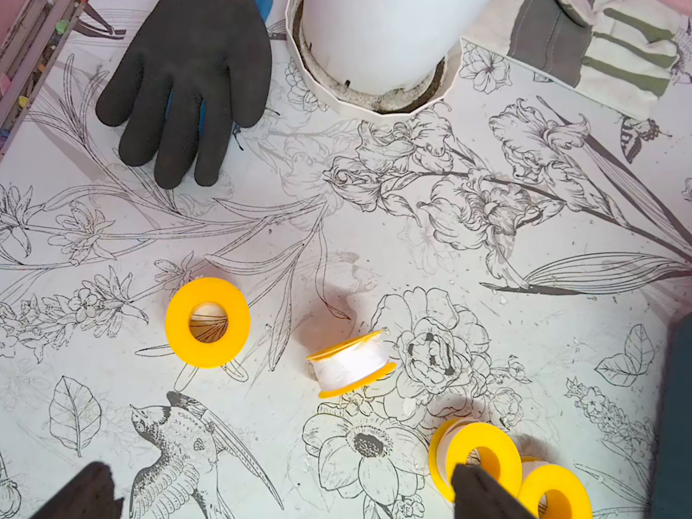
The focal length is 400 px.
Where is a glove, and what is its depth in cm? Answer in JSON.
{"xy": [188, 84], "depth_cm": 31.7}
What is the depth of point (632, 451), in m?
0.331
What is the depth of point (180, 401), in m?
0.289
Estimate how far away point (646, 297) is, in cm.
36.4
